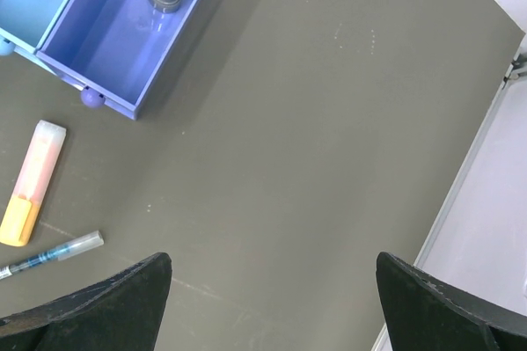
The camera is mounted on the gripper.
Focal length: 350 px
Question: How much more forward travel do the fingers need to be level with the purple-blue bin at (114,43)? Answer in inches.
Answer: 10.1 in

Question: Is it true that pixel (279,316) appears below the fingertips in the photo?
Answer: yes

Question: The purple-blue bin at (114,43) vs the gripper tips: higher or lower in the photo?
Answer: higher

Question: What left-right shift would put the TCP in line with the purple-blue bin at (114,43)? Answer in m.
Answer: left by 0.156 m

